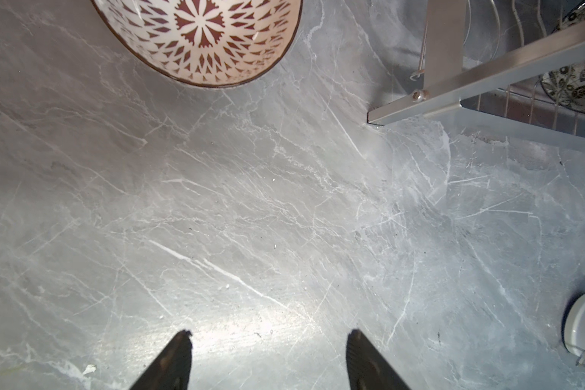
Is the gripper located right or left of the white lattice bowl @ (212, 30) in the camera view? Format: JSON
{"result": "right"}
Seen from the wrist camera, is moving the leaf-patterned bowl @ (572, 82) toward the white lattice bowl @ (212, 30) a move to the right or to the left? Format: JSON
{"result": "left"}
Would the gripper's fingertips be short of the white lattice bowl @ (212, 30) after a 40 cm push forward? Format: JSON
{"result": false}
